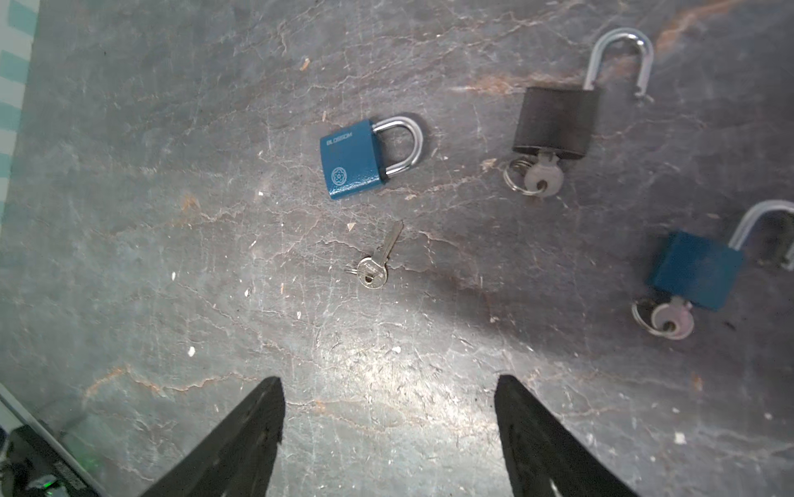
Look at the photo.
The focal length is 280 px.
Operator: Seen from the wrist camera, is moving the closed blue padlock @ x=352, y=162 toward the smaller blue padlock @ x=698, y=271 a move to the right or to the left?
Robot: right
Operator: Which way, left or right, should the closed blue padlock @ x=352, y=162 be dragged across the image to reach the black padlock @ x=554, y=122?
Robot: right
Operator: With the closed blue padlock @ x=352, y=162 as the fixed target, is the smaller blue padlock @ x=698, y=271 moved down or up in the image?
Robot: up
Operator: On the screen, to get to the smaller blue padlock @ x=698, y=271, which vertical direction does the black padlock @ x=554, y=122 need to take?
Robot: down
